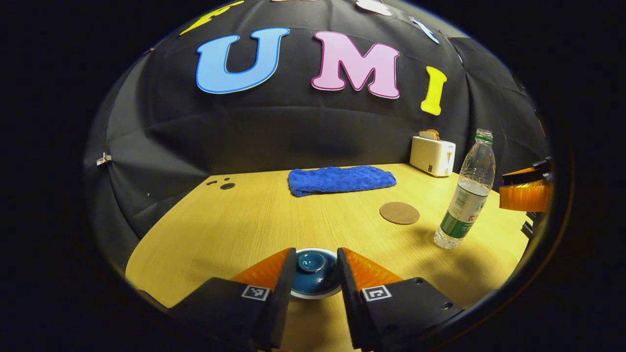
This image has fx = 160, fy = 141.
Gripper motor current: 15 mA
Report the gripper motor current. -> 15 mA
distance from the coaster at 399,213 to the spot at 312,266? Report lengths in cm. -> 27.3 centimetres
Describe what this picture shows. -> A wide-angle view of a light wooden table with several household items on it, in front of a black fabric backdrop decorated with colourful letters.
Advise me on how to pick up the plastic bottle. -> Grip it gently around the middle and keep it upright so it doesn't get crushed or tip over.
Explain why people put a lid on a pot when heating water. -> A lid traps heat and steam, so the water boils faster and uses less energy.
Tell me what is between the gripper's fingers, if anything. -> A dark blue, round, glossy object
